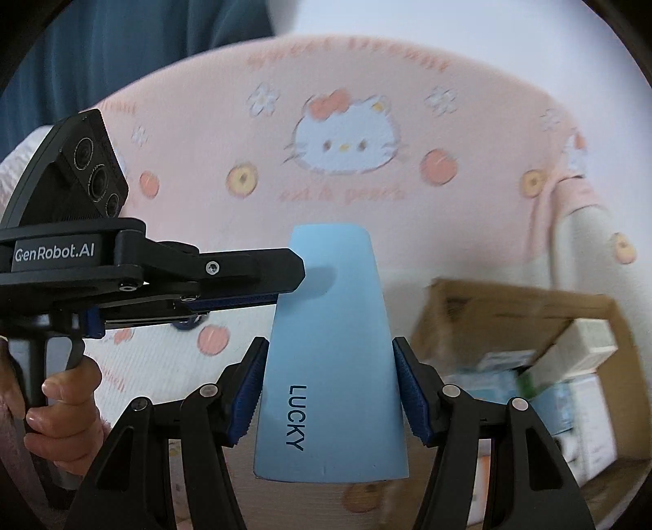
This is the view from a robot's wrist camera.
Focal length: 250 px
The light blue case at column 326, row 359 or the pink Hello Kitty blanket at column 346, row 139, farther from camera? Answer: Looks like the pink Hello Kitty blanket.
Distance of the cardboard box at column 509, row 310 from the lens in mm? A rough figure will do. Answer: The camera is 188 millimeters from the cardboard box at column 509, row 310.
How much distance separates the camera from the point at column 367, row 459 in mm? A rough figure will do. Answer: The point at column 367, row 459 sits about 72 millimeters away.
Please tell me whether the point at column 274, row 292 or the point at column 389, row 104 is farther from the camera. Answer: The point at column 389, row 104 is more distant.
